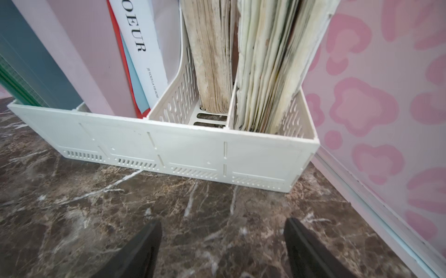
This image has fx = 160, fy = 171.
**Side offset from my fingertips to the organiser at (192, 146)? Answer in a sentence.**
That's 3.1 centimetres to the left.

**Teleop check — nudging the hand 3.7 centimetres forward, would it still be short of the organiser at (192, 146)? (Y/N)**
Y

